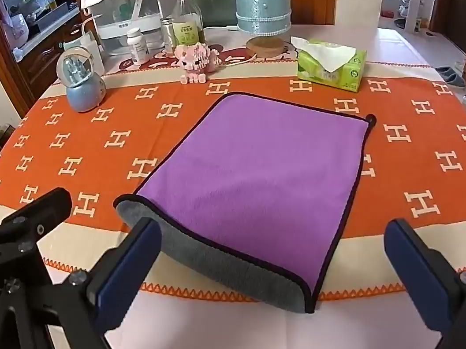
What is the length of the green tissue pack at its widest or tallest, whichever is longer, in m?
Answer:
About 0.136 m
